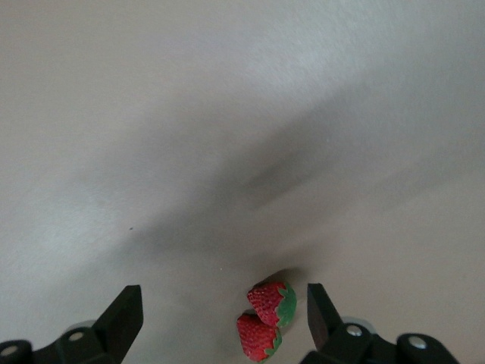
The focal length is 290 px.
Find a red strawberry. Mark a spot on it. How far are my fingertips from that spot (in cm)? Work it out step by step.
Where the fingertips would meet: pixel (225, 290), depth ≈ 16.4 cm
Red strawberry: pixel (260, 337), depth ≈ 22.2 cm
Forward = object depth - fingertip depth = 22.2 - 16.4 = 5.8 cm
Right of the fingertips ≈ 2.3 cm
Down from the fingertips ≈ 5.8 cm
Straight-line distance = √(forward² + right² + down²) = √(5.8² + 2.3² + 5.8²) = 8.5 cm
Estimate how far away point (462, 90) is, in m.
0.182
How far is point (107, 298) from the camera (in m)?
0.249
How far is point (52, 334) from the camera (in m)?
0.266
